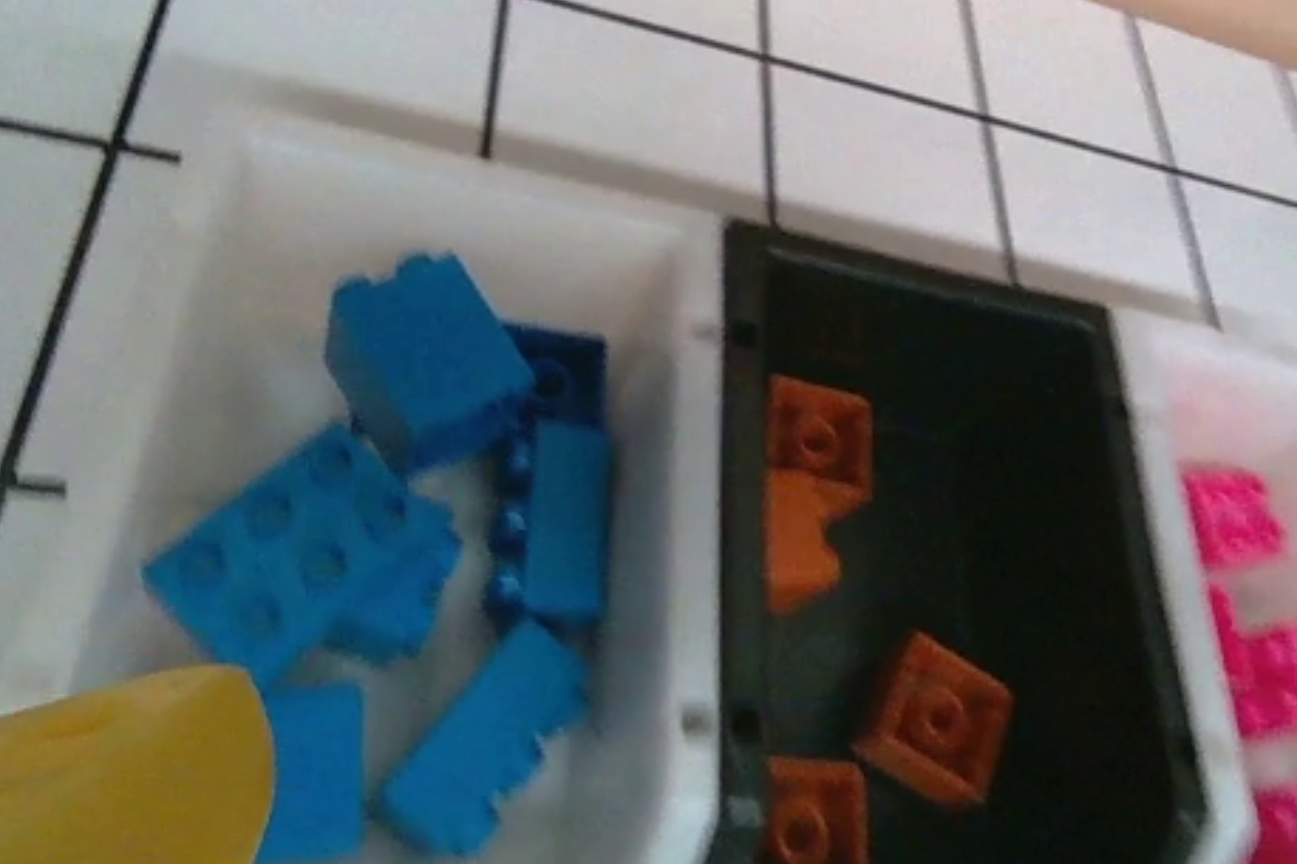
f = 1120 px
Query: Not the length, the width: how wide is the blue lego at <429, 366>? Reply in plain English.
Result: The true width of the blue lego at <429, 366> is 3.9 centimeters.
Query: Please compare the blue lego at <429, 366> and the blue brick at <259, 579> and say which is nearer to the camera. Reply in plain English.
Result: Between the blue lego at <429, 366> and the blue brick at <259, 579>, the one closer to the camera is the blue brick.
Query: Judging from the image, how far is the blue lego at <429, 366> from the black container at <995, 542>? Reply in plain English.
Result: Measured point to point, the blue lego at <429, 366> and the black container at <995, 542> are 17.7 centimeters apart.
